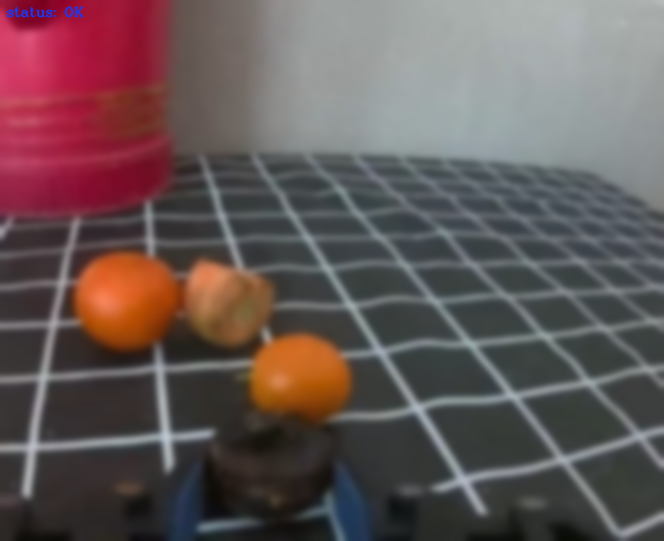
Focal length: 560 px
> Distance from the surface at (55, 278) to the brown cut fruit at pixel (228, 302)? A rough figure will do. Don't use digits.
Eleven centimetres
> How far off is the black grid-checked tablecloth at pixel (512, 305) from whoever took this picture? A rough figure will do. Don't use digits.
Twenty-nine centimetres
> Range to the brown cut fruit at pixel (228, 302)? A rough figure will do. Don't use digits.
Twenty-one centimetres
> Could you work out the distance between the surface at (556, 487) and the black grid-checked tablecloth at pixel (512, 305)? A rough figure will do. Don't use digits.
Thirteen centimetres
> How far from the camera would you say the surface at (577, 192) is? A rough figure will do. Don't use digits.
Fifty-three centimetres
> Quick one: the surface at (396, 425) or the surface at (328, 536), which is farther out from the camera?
The surface at (396, 425)
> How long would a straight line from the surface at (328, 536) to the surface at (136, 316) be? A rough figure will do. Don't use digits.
Eleven centimetres
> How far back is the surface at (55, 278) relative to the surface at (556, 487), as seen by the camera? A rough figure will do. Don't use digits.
Eight centimetres
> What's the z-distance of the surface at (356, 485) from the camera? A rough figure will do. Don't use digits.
Eleven centimetres
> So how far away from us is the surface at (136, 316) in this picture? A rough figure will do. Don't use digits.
Twenty centimetres
